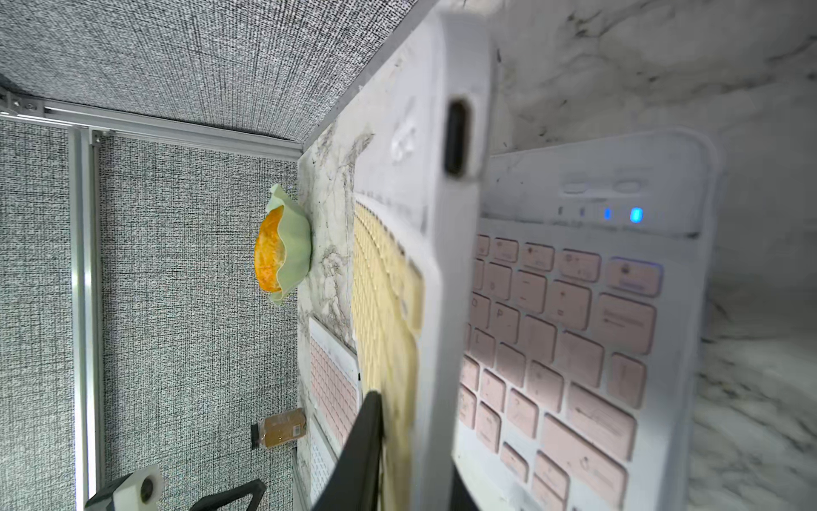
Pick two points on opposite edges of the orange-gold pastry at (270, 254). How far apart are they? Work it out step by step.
True size: about 13.9 cm
Opposite edges: (270, 212), (270, 291)
Apparent size = 291 - 212 = 79 px
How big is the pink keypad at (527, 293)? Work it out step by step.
True size: about 1.4 cm
Opposite edges: (525, 308), (531, 273)
Apparent size = sqrt((531 - 525)^2 + (308 - 273)^2) = 36 px
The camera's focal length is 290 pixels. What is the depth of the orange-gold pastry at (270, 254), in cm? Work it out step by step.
Depth = focal length * true size / apparent size = 290 * 13.9 / 79 = 51.0 cm
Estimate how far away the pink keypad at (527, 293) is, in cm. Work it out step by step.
Depth = focal length * true size / apparent size = 290 * 1.4 / 36 = 11.3 cm
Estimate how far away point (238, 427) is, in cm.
72.3
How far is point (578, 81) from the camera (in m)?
0.129
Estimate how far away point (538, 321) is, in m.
0.116
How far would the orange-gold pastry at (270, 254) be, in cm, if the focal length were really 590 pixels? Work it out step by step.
Depth = focal length * true size / apparent size = 590 * 13.9 / 79 = 103.8 cm
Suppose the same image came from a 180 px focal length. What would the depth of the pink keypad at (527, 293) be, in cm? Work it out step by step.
Depth = focal length * true size / apparent size = 180 * 1.4 / 36 = 7.0 cm
